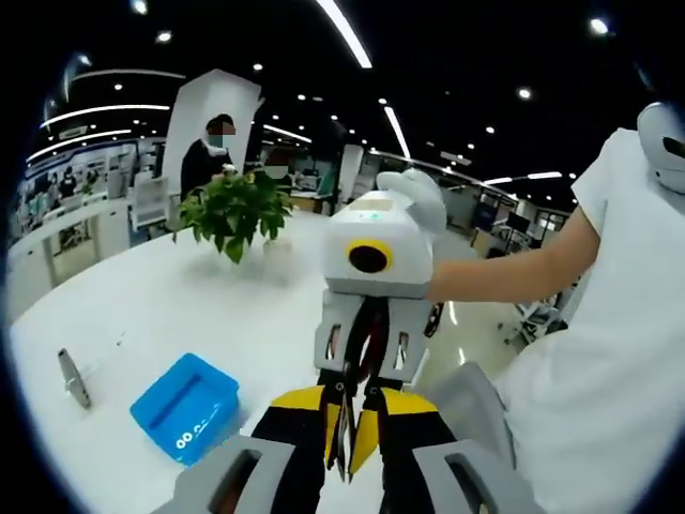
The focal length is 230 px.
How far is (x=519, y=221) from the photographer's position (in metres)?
3.395

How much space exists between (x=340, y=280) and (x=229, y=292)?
1.775 ft

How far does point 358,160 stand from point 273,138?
7.123 ft

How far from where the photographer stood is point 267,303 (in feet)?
1.864

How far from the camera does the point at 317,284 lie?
720 millimetres

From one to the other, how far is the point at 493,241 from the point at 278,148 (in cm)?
541.0

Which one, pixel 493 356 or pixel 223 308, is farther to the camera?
pixel 493 356

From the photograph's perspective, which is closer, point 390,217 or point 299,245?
point 390,217

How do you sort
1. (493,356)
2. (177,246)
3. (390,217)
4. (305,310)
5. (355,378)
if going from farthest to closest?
(493,356) → (177,246) → (305,310) → (355,378) → (390,217)

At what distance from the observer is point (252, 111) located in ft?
8.572

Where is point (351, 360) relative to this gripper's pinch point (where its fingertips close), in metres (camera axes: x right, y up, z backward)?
(-0.006, 0.003, -0.032)

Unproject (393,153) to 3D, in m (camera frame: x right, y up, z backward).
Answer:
(0.934, 3.055, -4.873)

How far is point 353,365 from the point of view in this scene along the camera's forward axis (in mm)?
147

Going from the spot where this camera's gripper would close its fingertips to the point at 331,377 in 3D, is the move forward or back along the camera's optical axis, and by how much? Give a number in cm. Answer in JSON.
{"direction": "forward", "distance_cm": 2.1}

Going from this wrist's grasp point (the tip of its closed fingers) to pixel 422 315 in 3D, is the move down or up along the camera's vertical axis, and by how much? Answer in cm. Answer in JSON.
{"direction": "up", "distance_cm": 3.3}

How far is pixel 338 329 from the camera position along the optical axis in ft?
0.521

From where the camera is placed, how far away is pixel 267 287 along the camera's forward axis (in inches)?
25.16

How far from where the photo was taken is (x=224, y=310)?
1.629 feet

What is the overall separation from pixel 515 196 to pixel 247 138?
6.373 metres

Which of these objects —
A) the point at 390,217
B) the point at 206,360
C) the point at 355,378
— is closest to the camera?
the point at 390,217

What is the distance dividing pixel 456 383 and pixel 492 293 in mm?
162

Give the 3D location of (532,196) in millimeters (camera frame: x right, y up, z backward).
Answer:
(4730, 2190, -4358)

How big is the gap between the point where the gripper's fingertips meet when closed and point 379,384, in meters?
0.020

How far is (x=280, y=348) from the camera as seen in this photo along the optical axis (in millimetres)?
440

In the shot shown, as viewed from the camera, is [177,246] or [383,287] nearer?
[383,287]

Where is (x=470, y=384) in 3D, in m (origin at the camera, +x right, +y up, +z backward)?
(0.175, -0.162, -0.284)

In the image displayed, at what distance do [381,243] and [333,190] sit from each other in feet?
6.147
